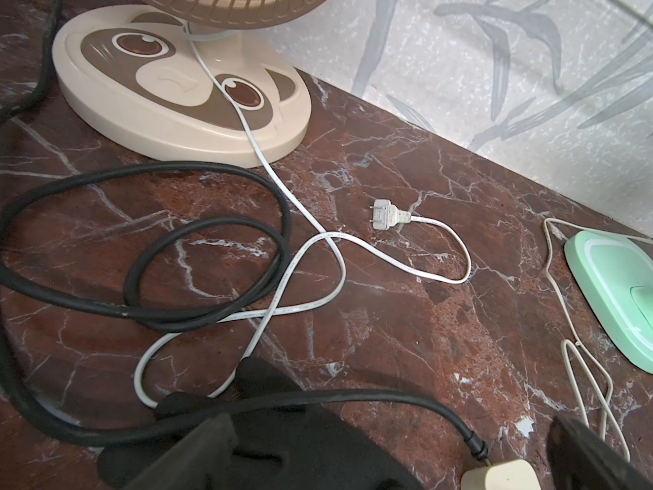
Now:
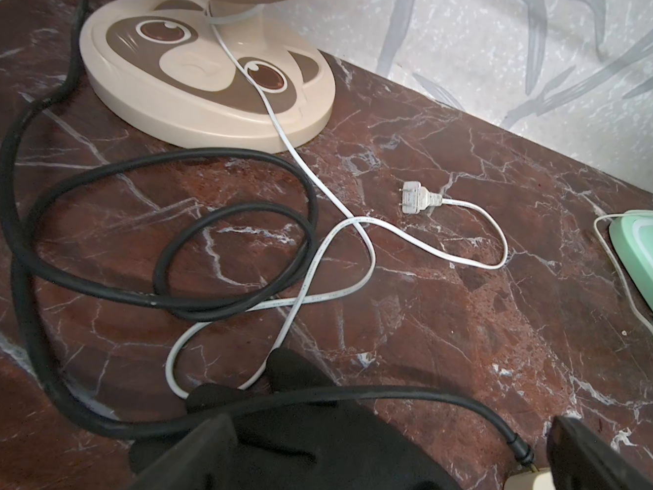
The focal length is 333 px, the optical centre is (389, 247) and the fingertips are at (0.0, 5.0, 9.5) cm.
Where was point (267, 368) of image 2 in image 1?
[236, 377]
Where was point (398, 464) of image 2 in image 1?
[362, 464]
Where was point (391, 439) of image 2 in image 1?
[357, 442]
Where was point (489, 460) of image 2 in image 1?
[447, 463]
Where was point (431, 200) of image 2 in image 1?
[401, 217]
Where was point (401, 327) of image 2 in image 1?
[369, 338]
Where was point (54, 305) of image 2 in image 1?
[19, 315]
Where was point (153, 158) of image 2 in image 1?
[126, 169]
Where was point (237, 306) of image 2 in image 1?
[209, 317]
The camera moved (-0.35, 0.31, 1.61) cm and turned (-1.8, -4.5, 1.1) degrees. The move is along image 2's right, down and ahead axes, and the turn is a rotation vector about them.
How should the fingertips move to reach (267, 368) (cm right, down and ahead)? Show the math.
Same point in image 1: (236, 377)
Lens distortion: small
Without the rotation = (236, 377) rotated by (1.8, 4.5, -1.1) degrees = (270, 364)
Disparity in y = 364 - 368 = -4 px, too small to triangulate
Estimated depth ≈ 20.0 cm
Right of the camera ≈ -7.3 cm
Down from the camera ≈ 6.8 cm
Offset = (right, down, depth) - fingertips = (-7.3, 6.8, 20.0) - (0.0, 5.0, 9.5) = (-7.3, 1.8, 10.5) cm
Would the fingertips close on that exact spot? no
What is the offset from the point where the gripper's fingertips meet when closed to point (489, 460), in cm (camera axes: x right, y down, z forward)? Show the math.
Same point in image 1: (447, 463)
Lens distortion: small
Without the rotation = (447, 463) rotated by (1.8, 4.5, -1.1) degrees = (477, 451)
Disparity in x = 477 - 489 = -12 px
Pixels from centre = 477 - 389 = 88 px
Depth = (focal length · move right - pixels from centre · move ahead) / disparity = (333 · (-0.35) - 88 · 1.61) / (-12) = (-116.55 - 141.68) / (-12) = -258.23 / (-12) = 21.5 cm
Right of the camera ≈ 6.5 cm
Down from the camera ≈ 12.8 cm
Offset = (right, down, depth) - fingertips = (6.5, 12.8, 21.5) - (0.0, 5.0, 9.5) = (6.5, 7.8, 12.0) cm
Would the fingertips close on that exact spot? no
